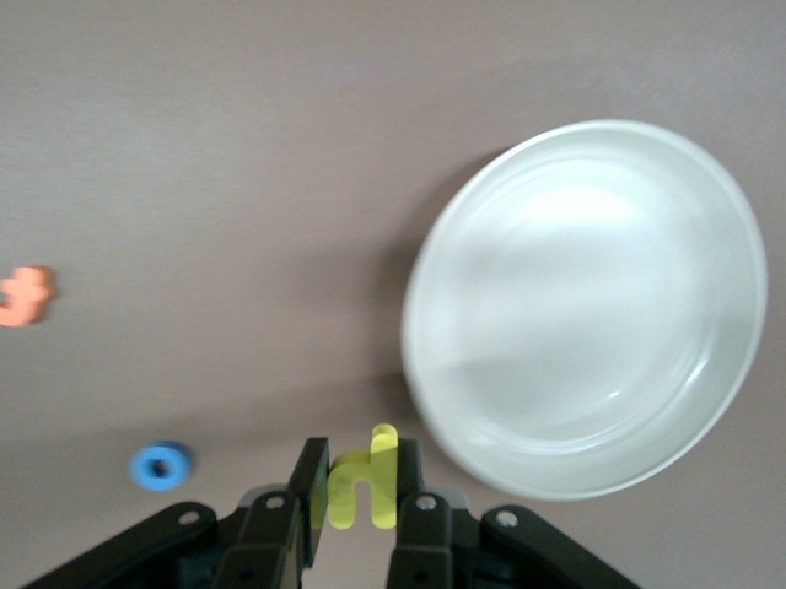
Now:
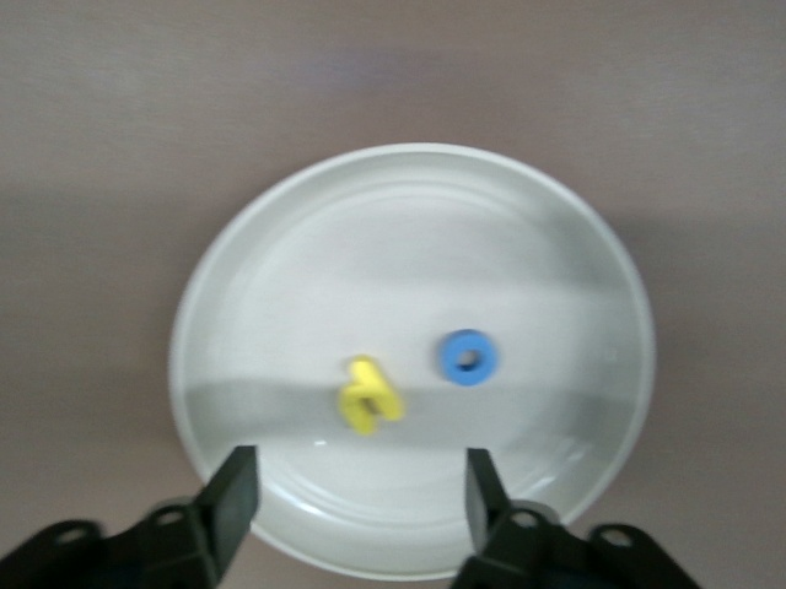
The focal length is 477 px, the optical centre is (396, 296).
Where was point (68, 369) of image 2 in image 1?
[295, 374]
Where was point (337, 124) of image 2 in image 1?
[493, 126]
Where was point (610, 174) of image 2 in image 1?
[696, 128]
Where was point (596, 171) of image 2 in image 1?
[685, 127]
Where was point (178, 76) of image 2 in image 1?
[369, 109]
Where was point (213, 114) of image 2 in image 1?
[398, 134]
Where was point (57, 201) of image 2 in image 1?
[279, 228]
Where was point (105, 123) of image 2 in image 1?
[314, 156]
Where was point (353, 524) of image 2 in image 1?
[553, 457]
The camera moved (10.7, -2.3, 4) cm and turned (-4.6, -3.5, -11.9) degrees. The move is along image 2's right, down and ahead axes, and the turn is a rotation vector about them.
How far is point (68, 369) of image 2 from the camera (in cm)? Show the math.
In image 1: (295, 374)
Lens distortion: small
Corrected for the turn = (295, 374) rotated by (4.6, 3.5, 11.9) degrees = (316, 316)
Parallax in x = 316 - 68 = 248 px
Pixels from centre = 316 - 396 = -80 px
Depth = (focal length * move right - pixels from centre * move ahead) / parallax = (477 * 10.7 - (-80) * 4) / 248 = (5103.9 - (-320)) / 248 = 5423.9 / 248 = 21.9 cm
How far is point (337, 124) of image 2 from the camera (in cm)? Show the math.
In image 1: (493, 126)
Lens distortion: small
Corrected for the turn = (493, 126) rotated by (4.6, 3.5, 11.9) degrees = (566, 107)
Parallax in x = 566 - 337 = 229 px
Pixels from centre = 566 - 396 = 170 px
Depth = (focal length * move right - pixels from centre * move ahead) / parallax = (477 * 10.7 - 170 * 4) / 229 = (5103.9 - 680) / 229 = 4423.9 / 229 = 19.3 cm
